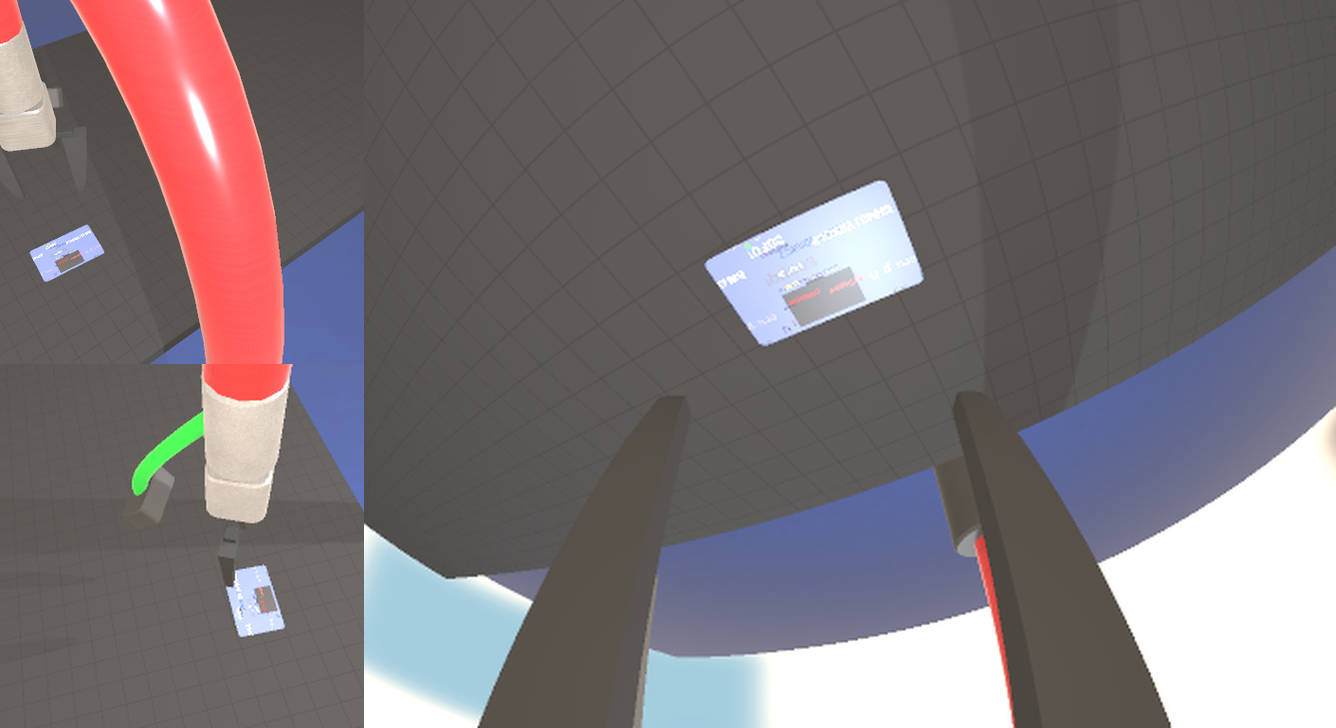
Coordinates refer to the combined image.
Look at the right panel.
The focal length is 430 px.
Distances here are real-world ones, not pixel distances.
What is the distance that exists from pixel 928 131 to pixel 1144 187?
122 millimetres

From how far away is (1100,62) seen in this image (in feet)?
0.439

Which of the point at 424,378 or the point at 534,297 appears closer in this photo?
the point at 534,297

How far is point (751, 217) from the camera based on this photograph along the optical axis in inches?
6.66

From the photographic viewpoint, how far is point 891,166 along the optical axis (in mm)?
162

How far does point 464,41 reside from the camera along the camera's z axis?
8.9 cm

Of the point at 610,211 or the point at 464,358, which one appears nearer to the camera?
the point at 610,211

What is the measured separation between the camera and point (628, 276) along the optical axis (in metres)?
0.178

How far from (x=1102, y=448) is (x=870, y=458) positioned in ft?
7.278

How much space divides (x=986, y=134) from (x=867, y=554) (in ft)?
8.514

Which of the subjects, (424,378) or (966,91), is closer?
(966,91)

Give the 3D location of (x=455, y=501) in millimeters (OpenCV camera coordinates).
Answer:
(-406, 152, 301)

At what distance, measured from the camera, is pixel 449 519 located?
0.328m

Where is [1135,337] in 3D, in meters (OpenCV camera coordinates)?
(0.188, -0.016, 0.243)

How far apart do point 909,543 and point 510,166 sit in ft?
8.523

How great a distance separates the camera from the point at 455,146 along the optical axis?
11.7cm

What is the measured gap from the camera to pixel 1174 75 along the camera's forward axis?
5.32 inches
